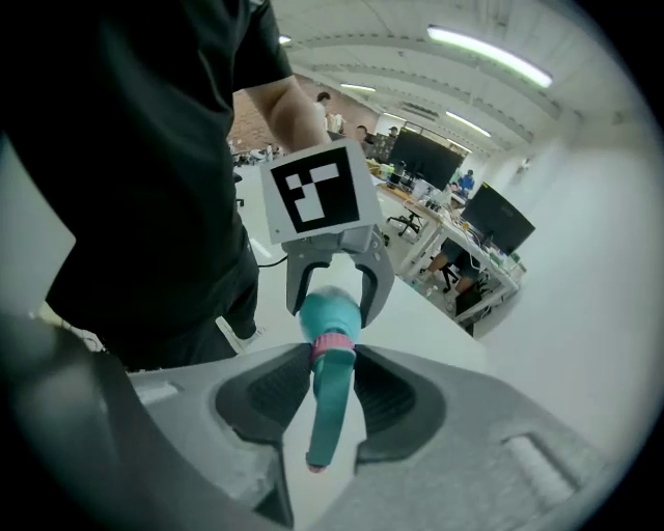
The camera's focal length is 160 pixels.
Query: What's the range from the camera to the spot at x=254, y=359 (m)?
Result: 0.07
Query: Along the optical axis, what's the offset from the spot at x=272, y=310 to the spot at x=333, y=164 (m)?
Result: -1.05
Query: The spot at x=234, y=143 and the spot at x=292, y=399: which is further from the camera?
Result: spot at x=234, y=143
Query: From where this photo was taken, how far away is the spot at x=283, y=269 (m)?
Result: 1.40
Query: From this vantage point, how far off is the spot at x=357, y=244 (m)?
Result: 0.14
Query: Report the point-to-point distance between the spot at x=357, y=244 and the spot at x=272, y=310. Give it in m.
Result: 1.18
